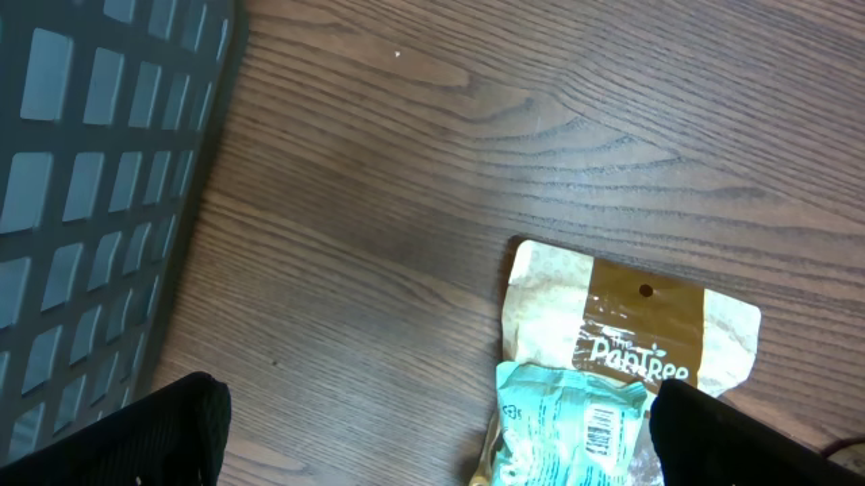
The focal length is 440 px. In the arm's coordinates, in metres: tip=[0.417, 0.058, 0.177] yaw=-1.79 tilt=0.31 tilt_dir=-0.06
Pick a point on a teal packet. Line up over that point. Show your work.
Teal packet: at (572, 416)
Spot straight below the gripper: (448, 253)
Error right in the picture ≈ 0.069 m
Error up in the picture ≈ -0.081 m
Picture right, in the arm's axes = (cos(yaw), sin(yaw)) = (cos(-1.79), sin(-1.79)) = (-0.217, -0.976)
Picture up, in the arm's axes = (-sin(yaw), cos(yaw)) = (0.976, -0.217)
Move = error right × picture right + error up × picture up = 0.069 × (-0.217, -0.976) + (-0.081) × (0.976, -0.217) = (-0.094, -0.050) m
New position = tip + move = (0.417, 0.058) + (-0.094, -0.050) = (0.323, 0.008) m
Length of the move = √((-0.094)² + (-0.050)²) = 0.106 m
Lined up before the move (within 0.02 m)? 0.106 ≥ 0.02, so no
